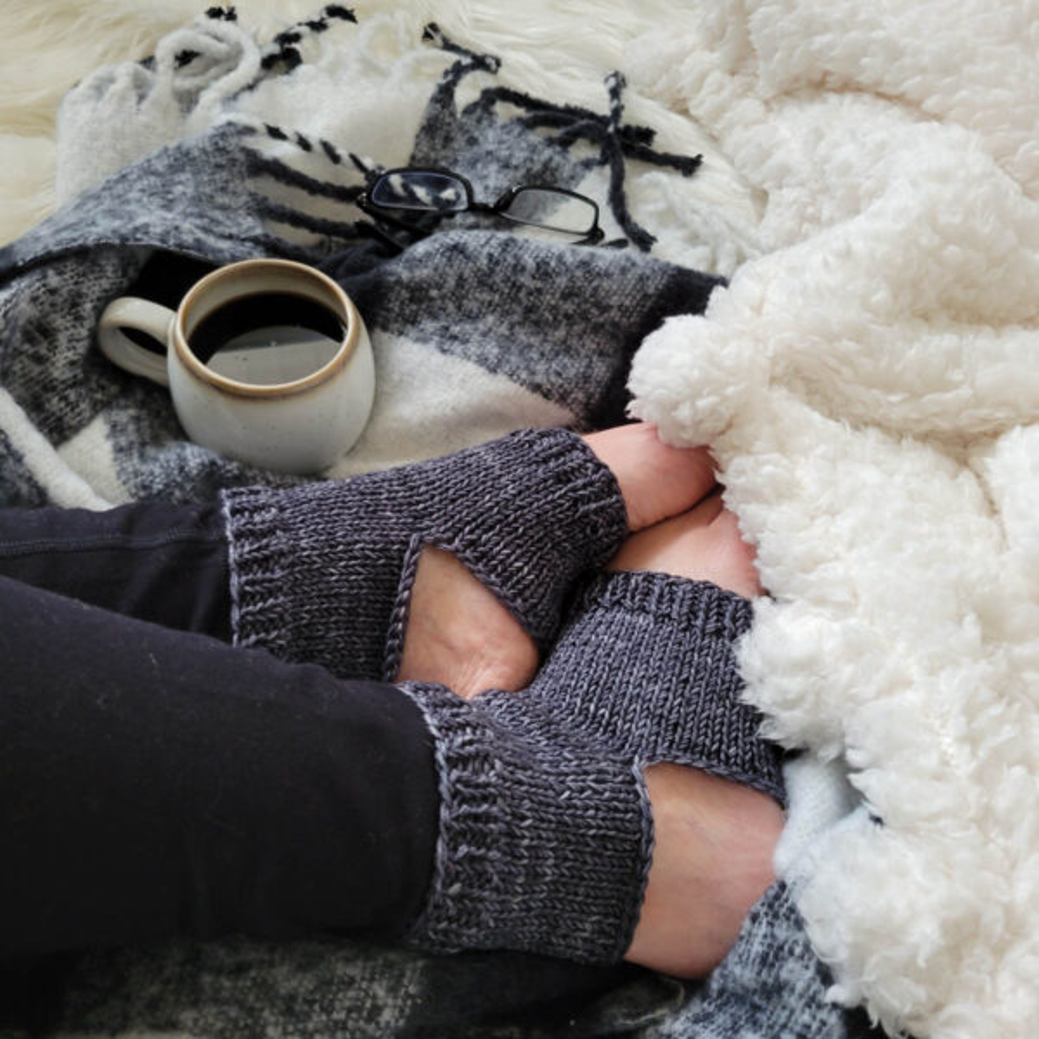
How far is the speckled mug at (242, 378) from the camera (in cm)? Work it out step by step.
Endpoints: (100, 349), (373, 349)
True span ≈ 16.5 cm
Span in the image = 373 - 100 = 273 px
Focal length ≈ 1190 px
Depth = focal length * true span / span in the image = 1190 * 16.5 / 273 = 71.9 cm
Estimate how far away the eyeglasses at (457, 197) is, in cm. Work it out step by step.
Endpoints: (361, 194), (600, 212)
True span ≈ 17.2 cm
Span in the image = sqrt((600 - 361)^2 + (212 - 194)^2) = 240 px
Depth = focal length * true span / span in the image = 1190 * 17.2 / 240 = 85.3 cm
